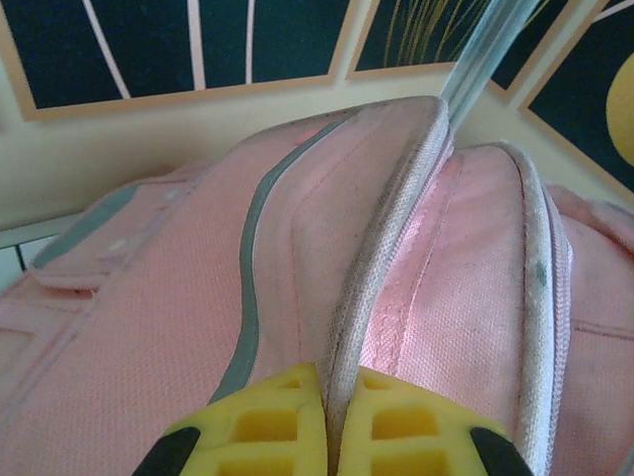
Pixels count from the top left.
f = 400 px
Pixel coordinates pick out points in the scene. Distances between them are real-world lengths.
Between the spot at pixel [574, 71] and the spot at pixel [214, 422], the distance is 64.3 centimeters.
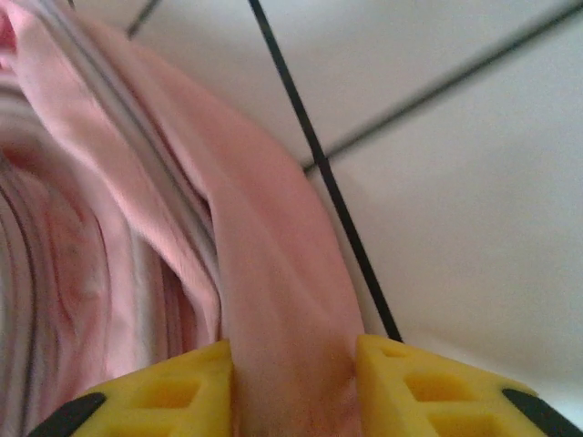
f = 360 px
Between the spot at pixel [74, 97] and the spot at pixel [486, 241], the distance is 12.7 centimeters.
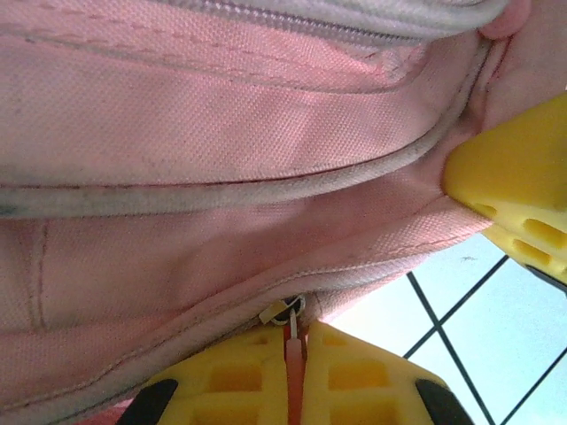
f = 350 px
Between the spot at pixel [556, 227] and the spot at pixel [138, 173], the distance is 9.5 centimeters.
